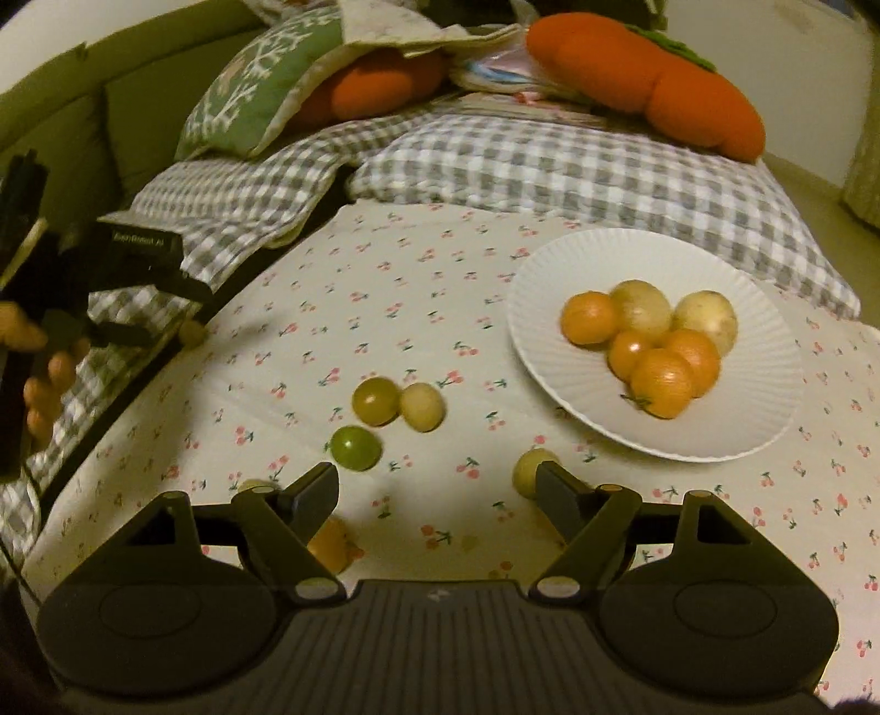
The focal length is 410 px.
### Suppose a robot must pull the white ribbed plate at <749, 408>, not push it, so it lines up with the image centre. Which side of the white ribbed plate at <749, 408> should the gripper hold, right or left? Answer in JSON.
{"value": "left"}

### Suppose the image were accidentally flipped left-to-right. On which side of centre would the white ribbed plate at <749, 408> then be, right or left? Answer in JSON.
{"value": "left"}

